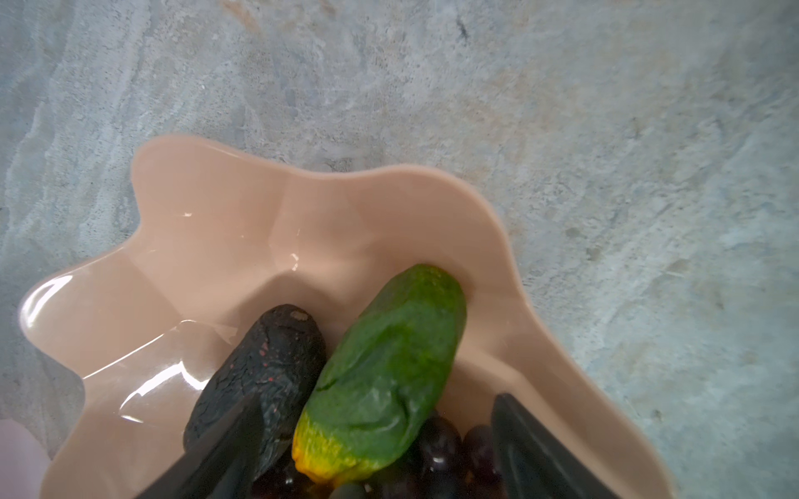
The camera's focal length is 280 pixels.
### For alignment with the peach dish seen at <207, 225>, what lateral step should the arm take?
7.8 cm left.

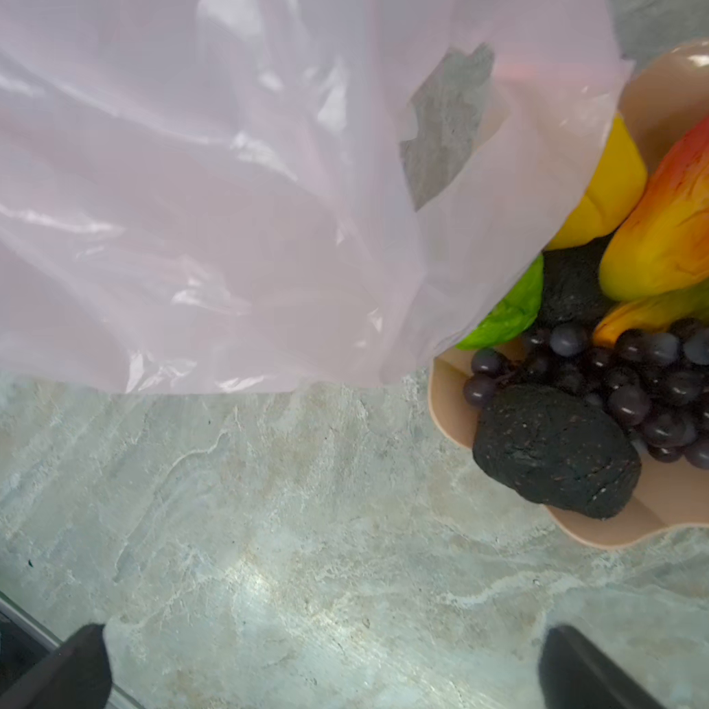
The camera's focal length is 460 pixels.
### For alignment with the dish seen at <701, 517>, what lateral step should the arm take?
19.1 cm right.

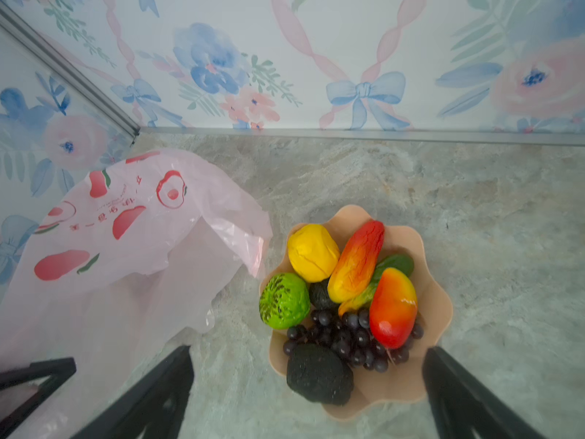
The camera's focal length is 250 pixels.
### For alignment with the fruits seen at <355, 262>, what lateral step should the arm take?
5.5 cm right.

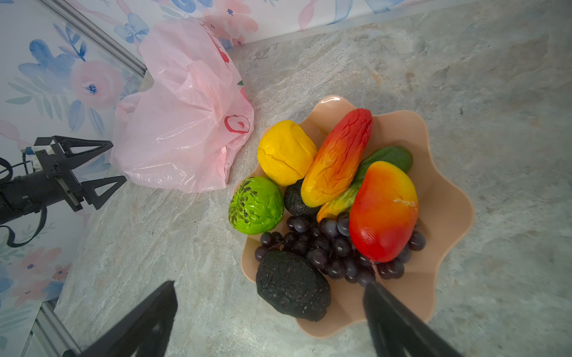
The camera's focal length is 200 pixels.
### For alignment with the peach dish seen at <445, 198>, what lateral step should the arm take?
16.1 cm right.

